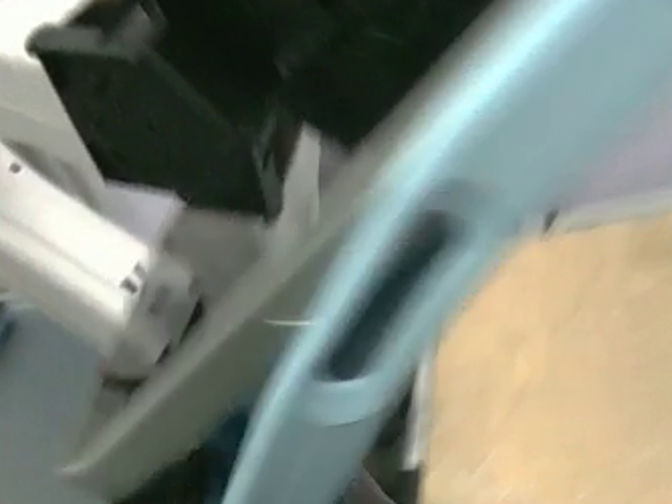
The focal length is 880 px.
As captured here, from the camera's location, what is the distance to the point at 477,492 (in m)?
0.497

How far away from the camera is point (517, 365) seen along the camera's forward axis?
1.829 ft

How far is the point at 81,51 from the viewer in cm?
25.7

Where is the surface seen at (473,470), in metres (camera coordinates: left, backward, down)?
(-0.079, -0.510, 0.128)

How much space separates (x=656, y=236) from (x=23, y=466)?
490 millimetres

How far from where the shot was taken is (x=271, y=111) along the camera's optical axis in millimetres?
259

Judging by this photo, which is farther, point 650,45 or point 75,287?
point 75,287

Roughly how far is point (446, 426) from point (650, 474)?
12.3 centimetres

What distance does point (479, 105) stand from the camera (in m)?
0.063

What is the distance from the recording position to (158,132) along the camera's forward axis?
0.863 ft

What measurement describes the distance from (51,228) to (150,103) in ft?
0.622

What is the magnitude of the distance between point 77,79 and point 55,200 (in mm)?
179

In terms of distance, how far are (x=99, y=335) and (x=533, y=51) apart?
39.1 centimetres

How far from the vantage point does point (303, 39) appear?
225 millimetres

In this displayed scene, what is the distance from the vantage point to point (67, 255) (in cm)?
41.7

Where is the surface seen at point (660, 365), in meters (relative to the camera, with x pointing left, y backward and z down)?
(-0.187, -0.517, 0.067)

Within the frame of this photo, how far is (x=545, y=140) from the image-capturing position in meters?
0.064

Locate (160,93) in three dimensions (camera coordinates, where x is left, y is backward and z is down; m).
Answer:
(0.050, -0.250, -0.044)

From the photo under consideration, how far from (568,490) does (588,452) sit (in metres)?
0.027
